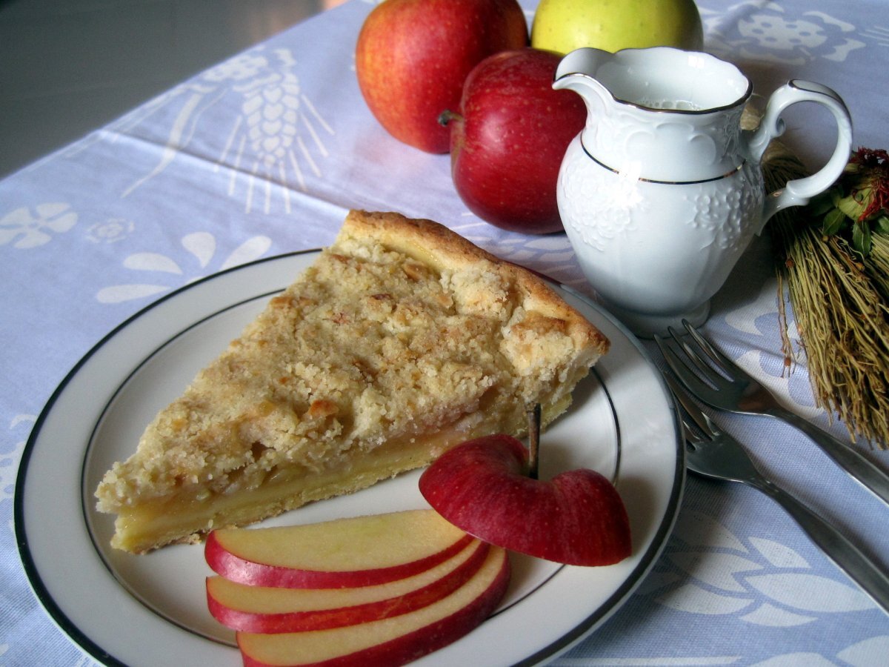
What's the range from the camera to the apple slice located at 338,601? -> about 26.8 cm
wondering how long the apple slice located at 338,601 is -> about 6.6 cm
